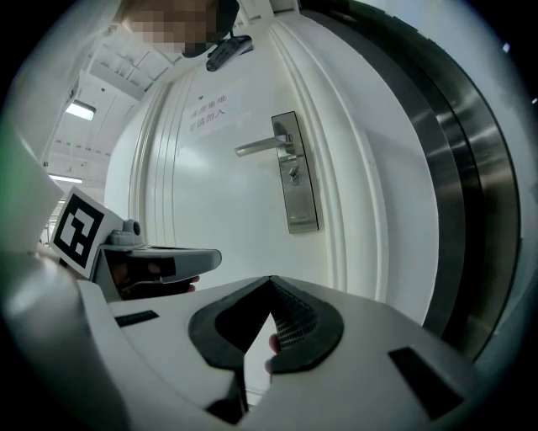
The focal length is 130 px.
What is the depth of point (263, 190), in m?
0.322
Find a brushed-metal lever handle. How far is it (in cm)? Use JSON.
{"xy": [264, 145], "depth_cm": 25.8}
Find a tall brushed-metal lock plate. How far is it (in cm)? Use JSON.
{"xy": [298, 186], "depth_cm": 29.4}
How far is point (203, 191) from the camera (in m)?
0.392
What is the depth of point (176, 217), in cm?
43.9
